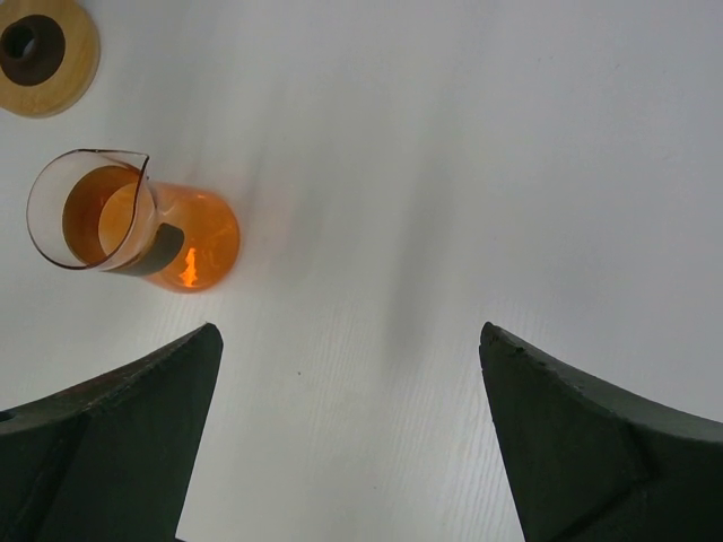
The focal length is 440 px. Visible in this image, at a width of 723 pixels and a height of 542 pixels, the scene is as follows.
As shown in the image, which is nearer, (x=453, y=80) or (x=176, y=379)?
(x=176, y=379)

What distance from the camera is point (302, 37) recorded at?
1.248 feet

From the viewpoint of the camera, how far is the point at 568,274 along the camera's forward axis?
1.095 ft

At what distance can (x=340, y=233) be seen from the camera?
362mm

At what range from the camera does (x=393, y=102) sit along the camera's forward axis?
364mm

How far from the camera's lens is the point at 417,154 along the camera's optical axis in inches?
14.08

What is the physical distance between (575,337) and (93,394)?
324 millimetres

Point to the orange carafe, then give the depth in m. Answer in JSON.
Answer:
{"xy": [136, 232], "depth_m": 0.247}

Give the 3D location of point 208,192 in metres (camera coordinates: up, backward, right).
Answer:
(0.070, -0.375, -0.130)

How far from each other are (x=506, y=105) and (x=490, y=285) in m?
0.144

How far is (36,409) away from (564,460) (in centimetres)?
10.1

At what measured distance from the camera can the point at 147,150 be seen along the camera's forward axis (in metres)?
0.393

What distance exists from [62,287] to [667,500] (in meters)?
0.457

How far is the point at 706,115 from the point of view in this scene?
329 millimetres

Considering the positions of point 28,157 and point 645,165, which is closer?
point 645,165

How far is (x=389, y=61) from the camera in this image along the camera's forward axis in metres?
0.367

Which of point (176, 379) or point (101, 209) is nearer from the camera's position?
point (176, 379)

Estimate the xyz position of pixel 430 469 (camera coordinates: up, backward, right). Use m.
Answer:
(-0.149, -0.337, 0.053)
